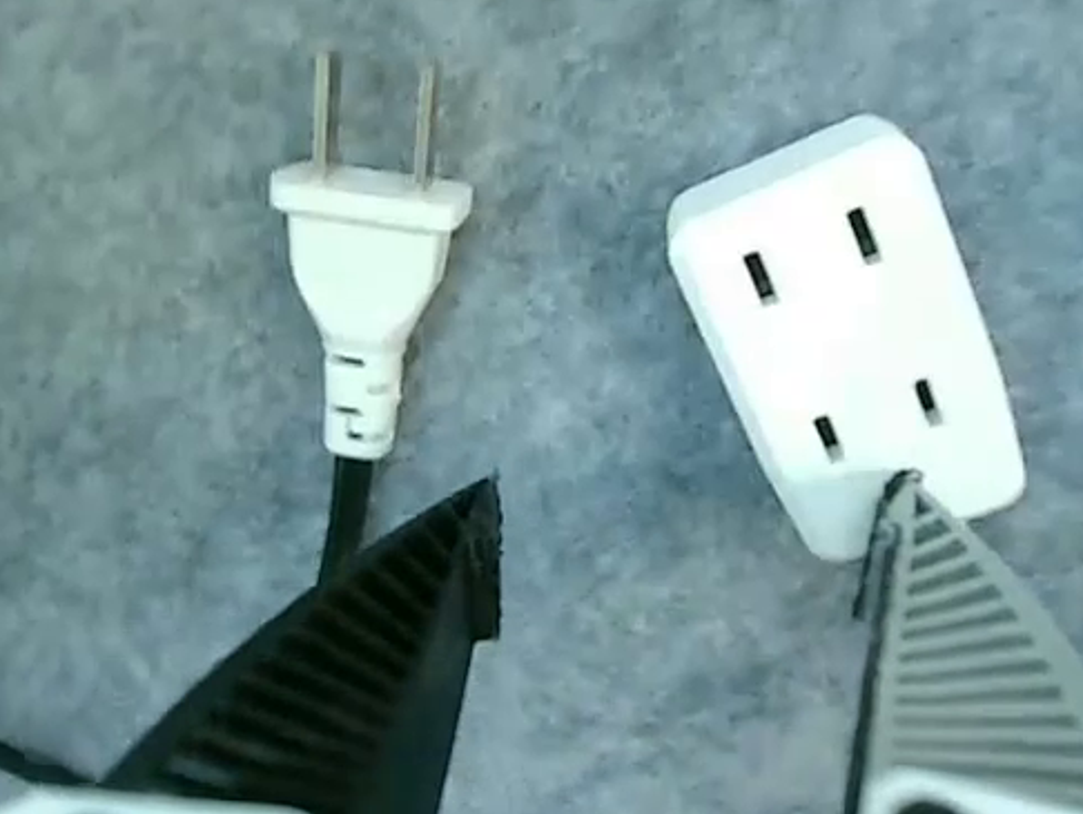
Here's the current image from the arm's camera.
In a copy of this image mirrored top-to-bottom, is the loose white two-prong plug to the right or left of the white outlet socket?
Left
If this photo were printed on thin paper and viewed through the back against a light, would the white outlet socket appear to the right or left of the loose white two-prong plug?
Left
